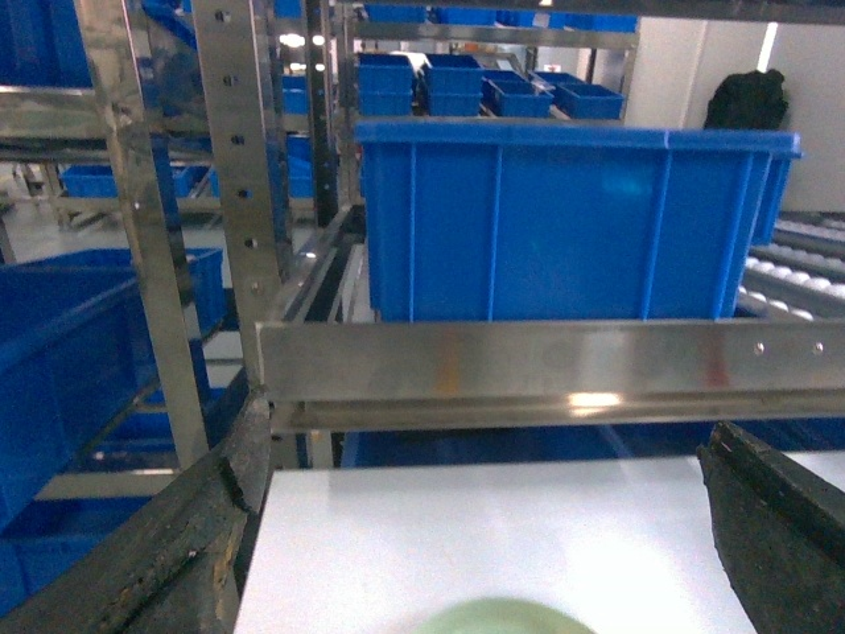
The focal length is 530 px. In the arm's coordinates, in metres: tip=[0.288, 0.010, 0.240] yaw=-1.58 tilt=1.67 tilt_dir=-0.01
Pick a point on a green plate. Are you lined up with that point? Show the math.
Green plate: at (485, 614)
Spot straight below the gripper: below the image
Error right in the image ≈ 0.034 m
Error up in the image ≈ 0.178 m
Image right, in the arm's axes = (cos(yaw), sin(yaw)) = (cos(-1.58), sin(-1.58)) = (-0.009, -1.000)
Image up, in the arm's axes = (-sin(yaw), cos(yaw)) = (1.000, -0.009)
Move = error right × image right + error up × image up = 0.034 × (-0.009, -1.000) + 0.178 × (1.000, -0.009) = (0.178, -0.036) m
Target = tip + move = (0.288, 0.010) + (0.178, -0.036) = (0.466, -0.026) m
Length of the move = √(0.178² + (-0.036)²) = 0.182 m
Lined up (within 0.02 m)? 0.182 ≥ 0.02, so no
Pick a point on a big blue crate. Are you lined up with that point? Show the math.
Big blue crate: at (600, 223)
Spot straight below the gripper: below the image
Error right in the image ≈ 0.128 m
Error up in the image ≈ 0.339 m
Image right, in the arm's axes = (cos(yaw), sin(yaw)) = (cos(-1.58), sin(-1.58)) = (-0.009, -1.000)
Image up, in the arm's axes = (-sin(yaw), cos(yaw)) = (1.000, -0.009)
Move = error right × image right + error up × image up = 0.128 × (-0.009, -1.000) + 0.339 × (1.000, -0.009) = (0.338, -0.131) m
Target = tip + move = (0.288, 0.010) + (0.338, -0.131) = (0.626, -0.121) m
Length of the move = √(0.338² + (-0.131)²) = 0.362 m
Lined up (within 0.02 m)? 0.362 ≥ 0.02, so no
